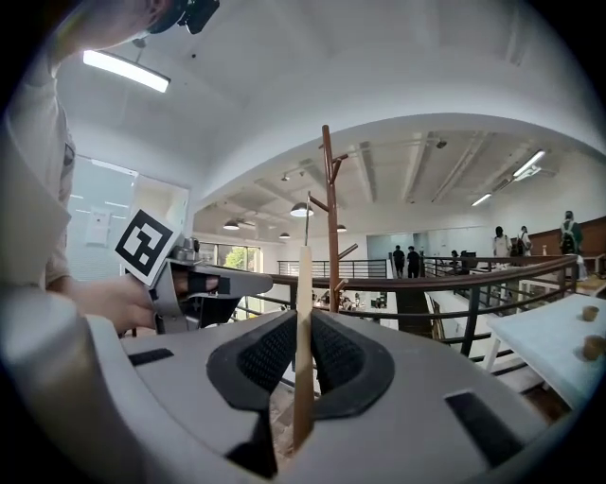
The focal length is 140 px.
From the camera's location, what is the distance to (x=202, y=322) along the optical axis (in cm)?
14.9

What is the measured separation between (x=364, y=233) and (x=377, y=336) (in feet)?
20.624

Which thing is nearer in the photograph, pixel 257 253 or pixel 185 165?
pixel 185 165

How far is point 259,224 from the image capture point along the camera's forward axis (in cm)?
649.3

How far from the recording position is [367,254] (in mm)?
5864

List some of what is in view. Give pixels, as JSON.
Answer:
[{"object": "pale wooden clothes hanger", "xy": [303, 313]}]

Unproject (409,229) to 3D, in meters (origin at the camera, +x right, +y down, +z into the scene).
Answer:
(4.039, -0.453, 4.854)

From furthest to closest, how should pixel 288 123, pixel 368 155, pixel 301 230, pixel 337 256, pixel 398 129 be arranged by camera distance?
pixel 301 230
pixel 368 155
pixel 288 123
pixel 398 129
pixel 337 256

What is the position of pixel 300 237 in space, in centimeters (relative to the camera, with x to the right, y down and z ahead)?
(-24.7, -15.2, 700.1)

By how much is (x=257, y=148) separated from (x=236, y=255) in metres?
5.818

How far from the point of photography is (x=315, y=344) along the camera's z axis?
0.307 feet

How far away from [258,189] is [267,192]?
0.304 m

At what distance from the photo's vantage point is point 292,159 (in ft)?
4.540

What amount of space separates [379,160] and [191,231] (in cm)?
447.7

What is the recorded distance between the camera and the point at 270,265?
7593 mm

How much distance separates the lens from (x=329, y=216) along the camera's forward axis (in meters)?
0.506

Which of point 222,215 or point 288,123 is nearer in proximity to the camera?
point 288,123

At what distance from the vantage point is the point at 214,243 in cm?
545.0
